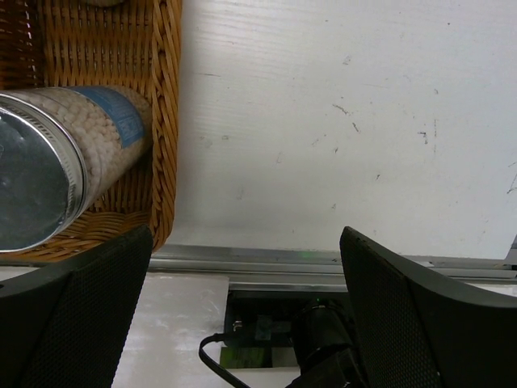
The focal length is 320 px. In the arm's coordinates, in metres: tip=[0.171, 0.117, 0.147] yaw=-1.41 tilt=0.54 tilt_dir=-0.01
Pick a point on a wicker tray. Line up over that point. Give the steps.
Wicker tray: at (124, 44)
Spot straight below the gripper: (236, 162)
Gap right in the image ~ -0.081 m
Gap up in the image ~ 0.092 m
Image right, in the arm's axes = (cos(yaw), sin(yaw)) = (cos(-1.41), sin(-1.41)) = (0.160, -0.987)
Image up, in the arm's axes = (-sin(yaw), cos(yaw)) = (0.987, 0.160)
Move = gap right * image right + gap up * image up = -0.081 * (0.160, -0.987) + 0.092 * (0.987, 0.160) = (0.078, 0.095) m
New position = tip + move = (0.171, 0.117) + (0.078, 0.095) = (0.249, 0.212) m
Length of the move = sqrt(0.078**2 + 0.095**2) = 0.123 m
Lined up already (within 0.02 m)? 0.123 >= 0.02, so no
